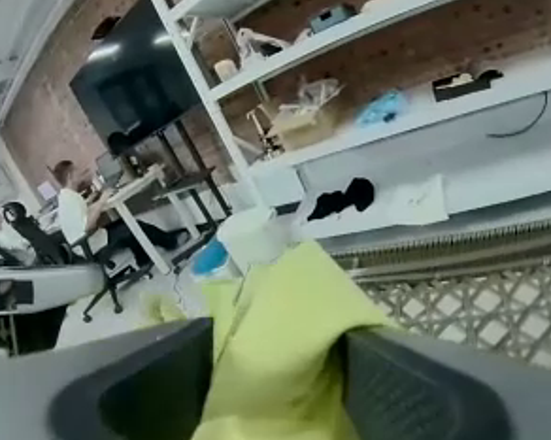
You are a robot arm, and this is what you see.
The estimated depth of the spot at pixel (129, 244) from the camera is 232.4 cm.
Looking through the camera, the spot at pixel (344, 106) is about 148.6 cm away.
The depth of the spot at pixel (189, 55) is 114.7 cm.
